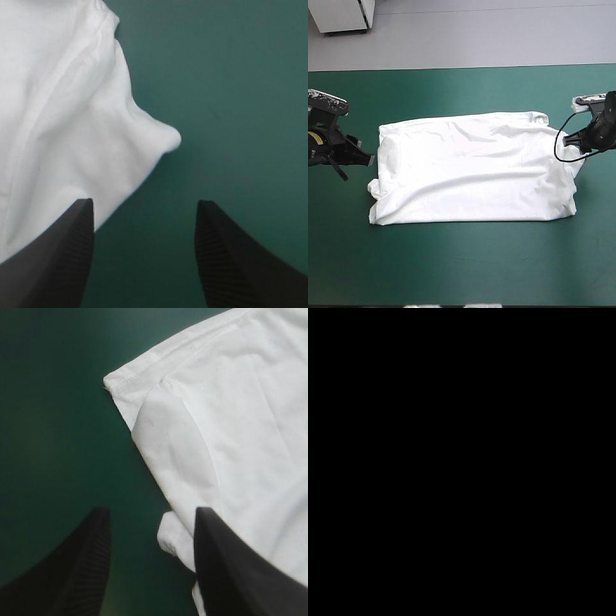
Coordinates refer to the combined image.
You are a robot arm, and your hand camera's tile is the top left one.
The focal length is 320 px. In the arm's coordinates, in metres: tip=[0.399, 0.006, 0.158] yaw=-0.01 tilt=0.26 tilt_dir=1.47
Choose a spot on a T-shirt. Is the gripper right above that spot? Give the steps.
T-shirt: at (33, 122)
Going straight down, the gripper lands at: (139, 178)
Error right in the picture ≈ -0.063 m
Error up in the picture ≈ 0.033 m
Picture right, in the arm's axes = (cos(yaw), sin(yaw)) = (cos(-0.01), sin(-0.01)) = (1.000, -0.010)
Picture up, in the arm's axes = (-sin(yaw), cos(yaw)) = (0.010, 1.000)
Move = error right × picture right + error up × picture up = -0.063 × (1.000, -0.010) + 0.033 × (0.010, 1.000) = (-0.063, 0.034) m
Goal = tip + move = (0.399, 0.006) + (-0.063, 0.034) = (0.336, 0.040) m
Distance to move = √((-0.063)² + 0.034²) = 0.072 m
Lined up (within 0.02 m)? 0.072 ≥ 0.02, so no
